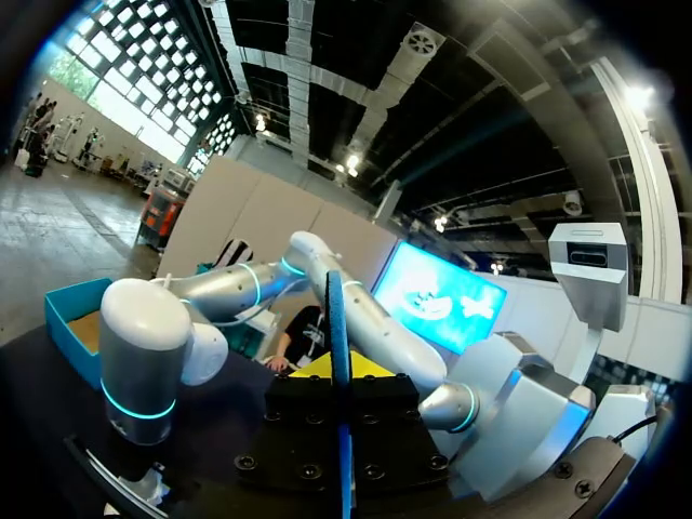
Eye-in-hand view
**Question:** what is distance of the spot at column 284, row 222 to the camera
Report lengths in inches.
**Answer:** Around 86.9 inches.

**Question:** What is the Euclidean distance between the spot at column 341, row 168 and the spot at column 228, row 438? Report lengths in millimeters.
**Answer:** Around 7978 millimeters, point to point.

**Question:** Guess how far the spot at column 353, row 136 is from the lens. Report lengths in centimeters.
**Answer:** 562.5 centimeters, roughly.

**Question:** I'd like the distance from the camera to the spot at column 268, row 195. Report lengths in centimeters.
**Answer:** About 222.7 centimeters.

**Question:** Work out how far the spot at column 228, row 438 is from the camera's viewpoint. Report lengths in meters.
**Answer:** It's roughly 0.467 meters from the lens.

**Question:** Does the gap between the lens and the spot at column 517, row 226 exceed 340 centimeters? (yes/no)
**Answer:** yes

